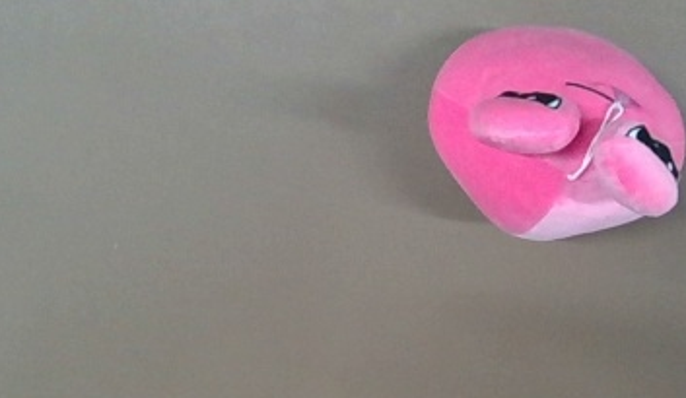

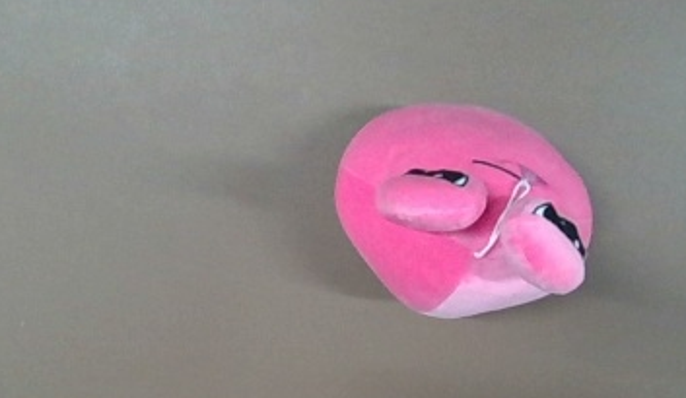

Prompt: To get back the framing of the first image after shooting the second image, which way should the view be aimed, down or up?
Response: down

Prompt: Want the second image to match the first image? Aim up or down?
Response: down

